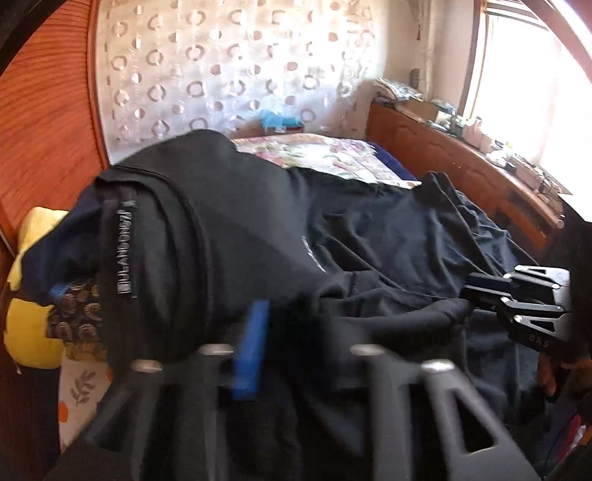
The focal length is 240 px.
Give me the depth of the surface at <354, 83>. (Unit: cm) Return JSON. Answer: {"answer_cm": 169}
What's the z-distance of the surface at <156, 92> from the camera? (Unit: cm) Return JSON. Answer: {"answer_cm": 131}
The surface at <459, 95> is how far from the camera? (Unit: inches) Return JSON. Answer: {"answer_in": 51}
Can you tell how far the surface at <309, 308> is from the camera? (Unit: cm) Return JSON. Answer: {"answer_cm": 13}
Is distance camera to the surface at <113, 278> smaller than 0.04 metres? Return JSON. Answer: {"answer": false}
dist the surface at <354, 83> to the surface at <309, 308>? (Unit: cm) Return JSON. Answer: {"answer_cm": 217}
